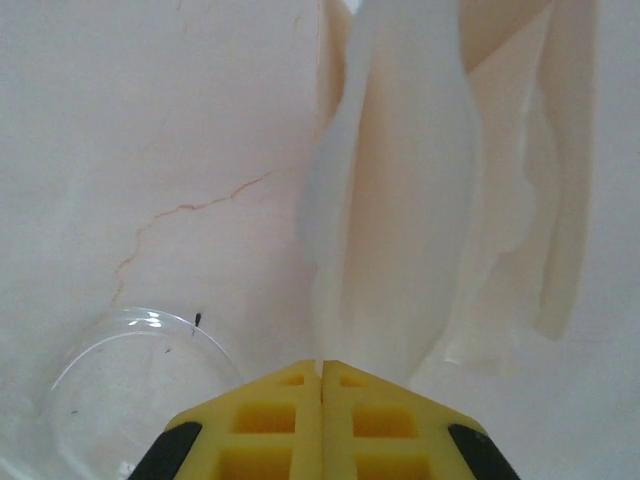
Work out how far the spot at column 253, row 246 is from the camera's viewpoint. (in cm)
19.7cm
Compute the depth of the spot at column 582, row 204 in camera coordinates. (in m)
0.207m
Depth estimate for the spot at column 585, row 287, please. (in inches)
8.0in
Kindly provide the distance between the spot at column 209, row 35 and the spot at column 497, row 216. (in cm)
17.4cm
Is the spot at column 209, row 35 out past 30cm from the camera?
no
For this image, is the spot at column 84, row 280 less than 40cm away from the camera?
yes
